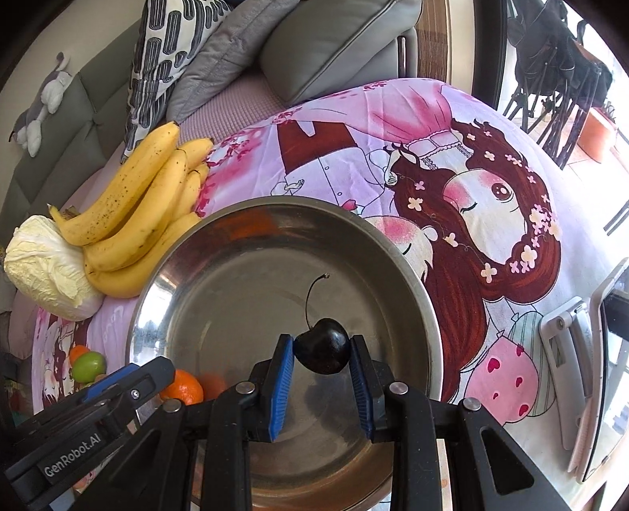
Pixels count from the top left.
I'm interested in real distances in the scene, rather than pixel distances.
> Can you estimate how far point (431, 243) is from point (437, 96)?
approx. 24.0 centimeters
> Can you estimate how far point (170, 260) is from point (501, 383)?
approx. 26.8 centimeters
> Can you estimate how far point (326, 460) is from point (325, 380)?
approx. 5.7 centimeters
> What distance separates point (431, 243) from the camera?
approx. 16.3 centimeters
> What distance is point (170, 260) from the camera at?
approx. 18.6 centimeters
